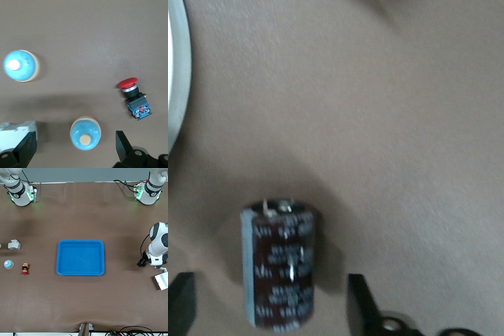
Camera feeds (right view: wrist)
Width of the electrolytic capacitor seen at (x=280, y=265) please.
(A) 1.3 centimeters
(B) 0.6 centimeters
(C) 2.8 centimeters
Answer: (C) 2.8 centimeters
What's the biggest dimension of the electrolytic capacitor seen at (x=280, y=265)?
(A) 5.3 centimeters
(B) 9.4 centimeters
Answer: (A) 5.3 centimeters
